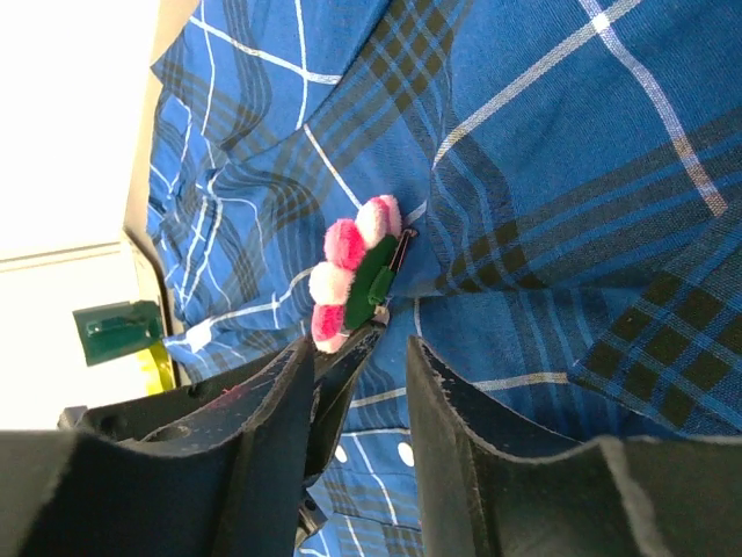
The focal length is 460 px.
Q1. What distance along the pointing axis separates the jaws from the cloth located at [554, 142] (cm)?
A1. 3.5 cm

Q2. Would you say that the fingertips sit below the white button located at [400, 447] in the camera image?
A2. no

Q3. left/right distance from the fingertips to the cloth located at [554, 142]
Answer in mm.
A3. 57 mm right

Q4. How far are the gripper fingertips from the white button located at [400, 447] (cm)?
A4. 10.9 cm

